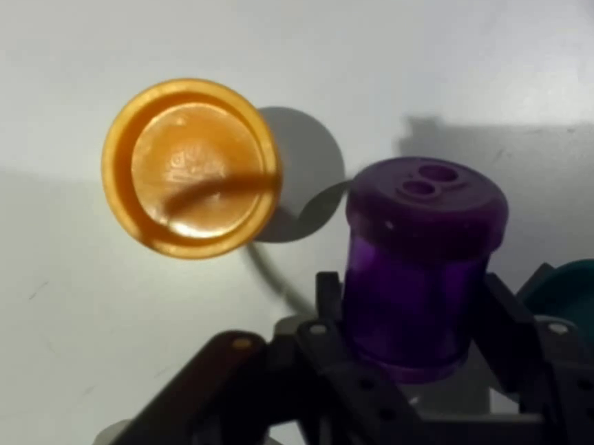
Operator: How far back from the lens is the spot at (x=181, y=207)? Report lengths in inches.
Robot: I'd estimate 5.9 in.
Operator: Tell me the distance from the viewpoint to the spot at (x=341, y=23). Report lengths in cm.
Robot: I'd estimate 18.7 cm.
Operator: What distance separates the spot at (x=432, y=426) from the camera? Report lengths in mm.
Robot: About 91 mm from the camera.
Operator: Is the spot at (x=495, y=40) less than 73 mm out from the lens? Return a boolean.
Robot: false
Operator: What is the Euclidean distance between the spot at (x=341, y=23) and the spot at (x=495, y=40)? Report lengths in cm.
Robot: They're about 5.6 cm apart.
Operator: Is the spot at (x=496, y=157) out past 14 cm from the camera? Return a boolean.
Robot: true
